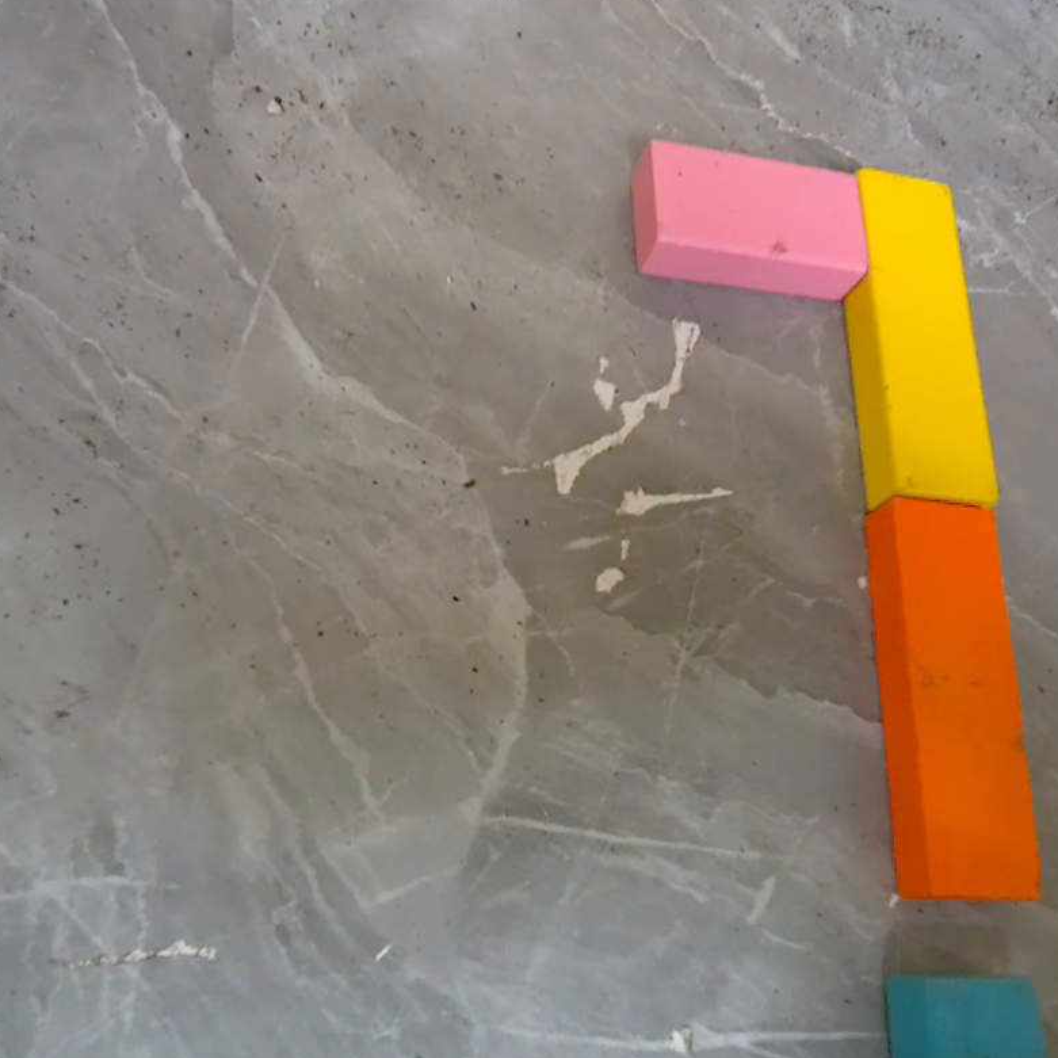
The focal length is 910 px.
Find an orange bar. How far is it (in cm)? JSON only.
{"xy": [944, 676], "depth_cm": 21.4}
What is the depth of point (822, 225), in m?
0.240
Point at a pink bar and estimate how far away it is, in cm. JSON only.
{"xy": [737, 220], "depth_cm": 23.3}
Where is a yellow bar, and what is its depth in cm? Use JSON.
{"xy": [927, 451], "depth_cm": 23.0}
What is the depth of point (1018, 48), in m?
0.303
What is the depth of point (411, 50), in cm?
23.9
